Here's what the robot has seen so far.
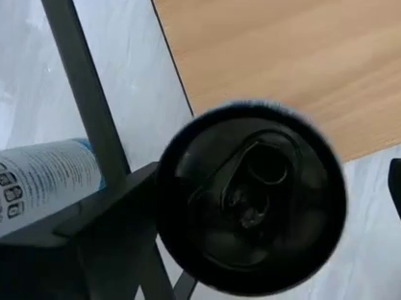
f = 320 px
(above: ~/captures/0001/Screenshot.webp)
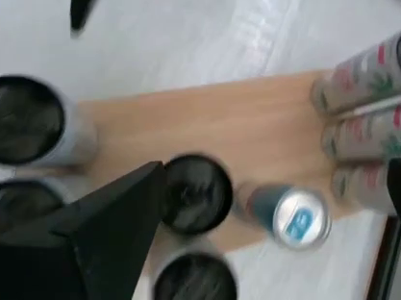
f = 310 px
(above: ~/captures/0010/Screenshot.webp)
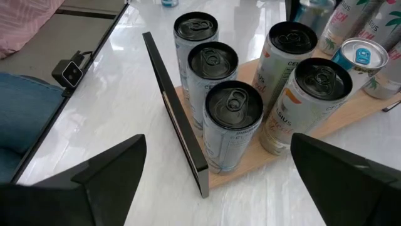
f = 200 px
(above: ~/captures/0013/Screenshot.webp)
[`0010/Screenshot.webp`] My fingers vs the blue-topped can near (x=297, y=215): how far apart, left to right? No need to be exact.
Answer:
0.03m to the right.
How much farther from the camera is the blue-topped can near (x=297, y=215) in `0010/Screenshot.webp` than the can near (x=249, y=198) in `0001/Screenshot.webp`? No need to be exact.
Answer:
0.16m.
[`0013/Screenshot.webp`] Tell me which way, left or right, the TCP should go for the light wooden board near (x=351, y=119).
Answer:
Right.
